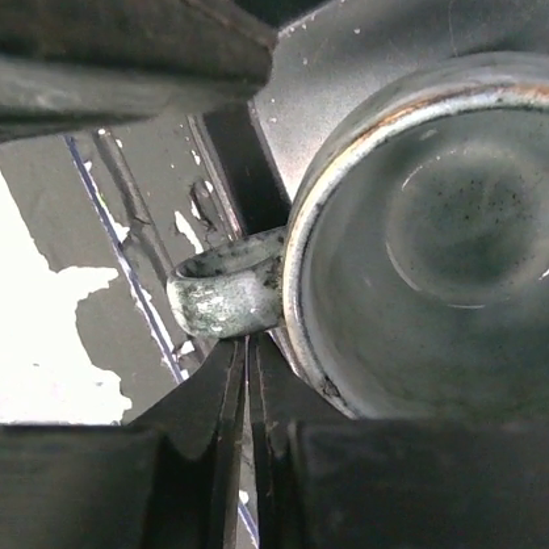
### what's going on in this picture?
a dark gripper is positioned around the handle of a grey-green ceramic mug with a brownish rim, seen from above on a dark surface.

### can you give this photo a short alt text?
top-down view of a glazed mug with its handle by a robot gripper's dark fingers.

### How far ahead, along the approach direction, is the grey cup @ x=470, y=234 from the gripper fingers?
approx. 3.6 cm

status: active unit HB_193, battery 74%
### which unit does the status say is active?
the active unit is HB_193.

